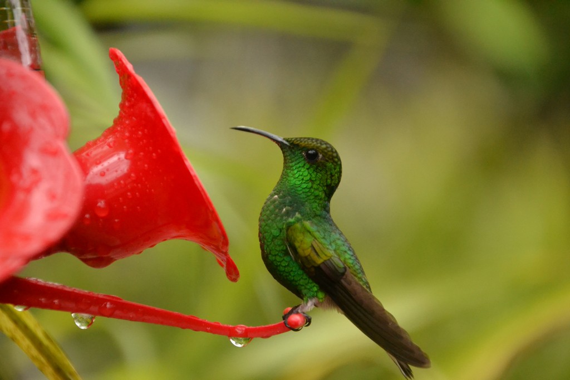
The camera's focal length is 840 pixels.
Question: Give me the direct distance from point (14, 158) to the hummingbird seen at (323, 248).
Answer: approx 80 millimeters

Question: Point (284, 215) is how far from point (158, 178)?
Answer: They're about 34 millimeters apart.

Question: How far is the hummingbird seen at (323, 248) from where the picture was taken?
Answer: It's about 218 millimeters away.

